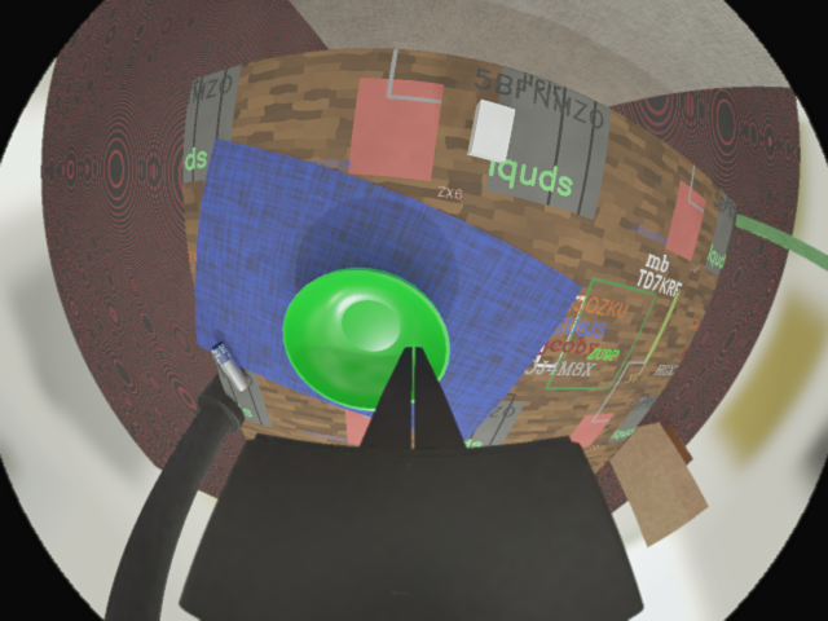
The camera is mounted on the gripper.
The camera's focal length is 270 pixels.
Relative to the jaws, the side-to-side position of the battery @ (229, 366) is 24 centimeters left.
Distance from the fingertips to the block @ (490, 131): 18 centimeters.
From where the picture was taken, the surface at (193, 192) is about 21 centimeters away.
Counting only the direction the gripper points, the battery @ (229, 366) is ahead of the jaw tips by 11 centimeters.
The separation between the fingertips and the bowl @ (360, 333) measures 14 centimeters.
